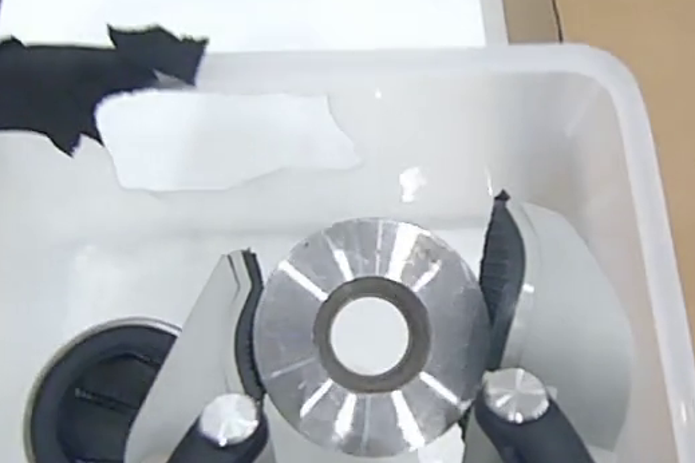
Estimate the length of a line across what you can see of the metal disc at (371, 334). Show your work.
Real span ≈ 4.2 cm
Endpoints: (342, 453), (400, 222)
Span in the image = sqrt((400 - 342)^2 + (453 - 222)^2) = 238 px
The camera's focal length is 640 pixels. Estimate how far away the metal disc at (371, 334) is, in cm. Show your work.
Depth = focal length * real span / span in the image = 640 * 4.2 / 238 = 11.3 cm
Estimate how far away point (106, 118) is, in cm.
17.8
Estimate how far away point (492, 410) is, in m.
0.087
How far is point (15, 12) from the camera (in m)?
0.287
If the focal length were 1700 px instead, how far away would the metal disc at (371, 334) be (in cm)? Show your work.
Depth = focal length * real span / span in the image = 1700 * 4.2 / 238 = 30.0 cm
